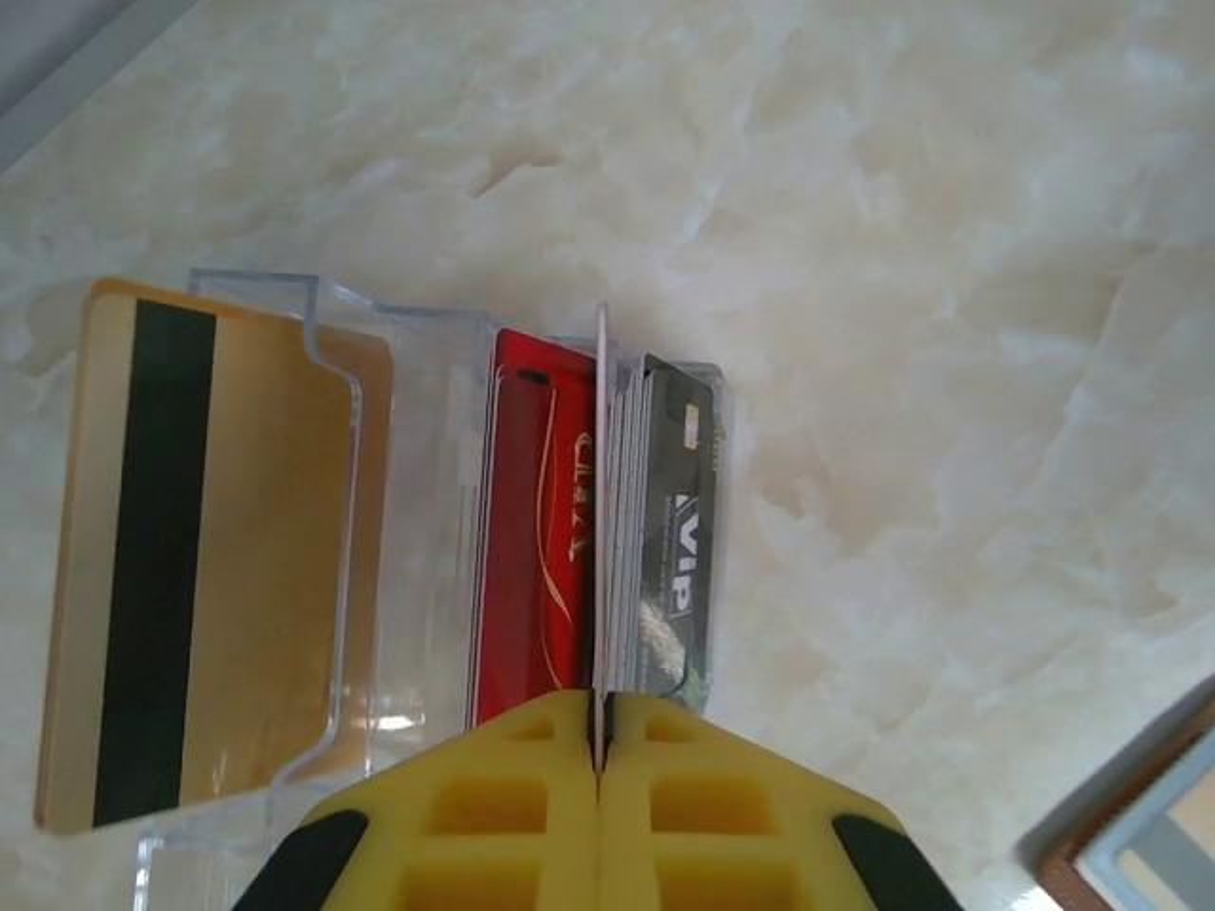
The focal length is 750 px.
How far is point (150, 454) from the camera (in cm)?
12.3
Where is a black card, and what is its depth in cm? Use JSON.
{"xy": [669, 551], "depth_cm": 17.9}
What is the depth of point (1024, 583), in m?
0.20
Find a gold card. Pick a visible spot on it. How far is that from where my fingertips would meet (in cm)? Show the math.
Where the fingertips would meet: at (601, 734), depth ≈ 9.4 cm
Gold card: at (190, 551), depth ≈ 12.7 cm
Forward = object depth − fingertip depth = 12.7 − 9.4 = 3.3 cm
Right of the fingertips ≈ -7.0 cm
Down from the fingertips ≈ -1.9 cm
Distance = √(forward² + right² + down²) = √(3.3² + (-7.0)² + (-1.9)²) = 8.0 cm
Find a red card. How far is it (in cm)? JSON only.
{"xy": [540, 532], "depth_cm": 16.0}
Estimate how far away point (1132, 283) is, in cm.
20.6
